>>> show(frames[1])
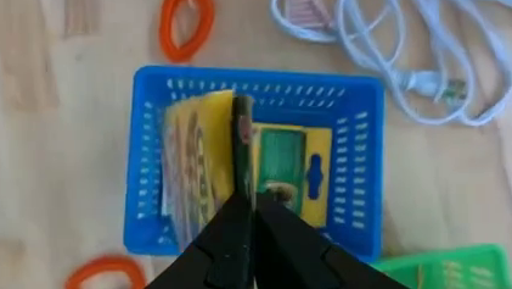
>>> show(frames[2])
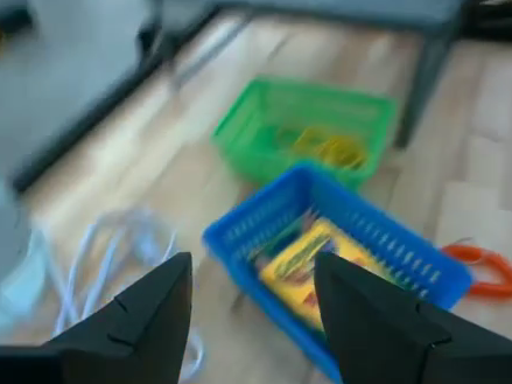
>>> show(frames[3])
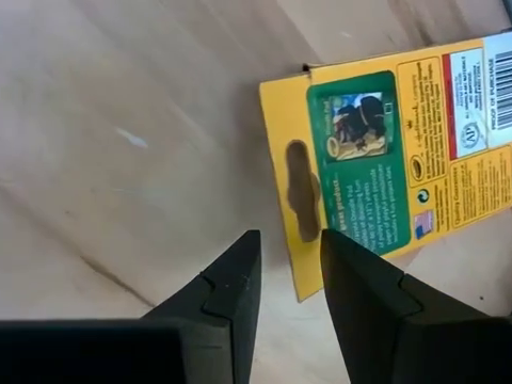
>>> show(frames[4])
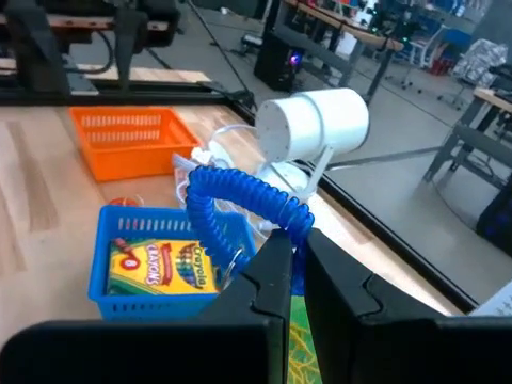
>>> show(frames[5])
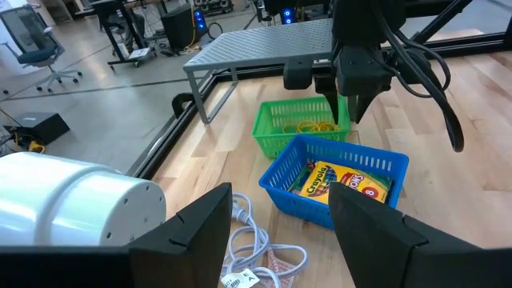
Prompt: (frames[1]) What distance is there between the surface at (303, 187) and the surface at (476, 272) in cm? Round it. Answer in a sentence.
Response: My estimate is 12 centimeters.

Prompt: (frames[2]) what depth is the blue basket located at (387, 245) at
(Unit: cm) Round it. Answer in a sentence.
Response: It's about 29 centimeters away.

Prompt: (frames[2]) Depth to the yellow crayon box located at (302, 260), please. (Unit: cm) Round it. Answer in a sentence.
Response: The depth is 29 centimeters.

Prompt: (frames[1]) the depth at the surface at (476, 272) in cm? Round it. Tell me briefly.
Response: Roughly 27 centimeters from the viewpoint.

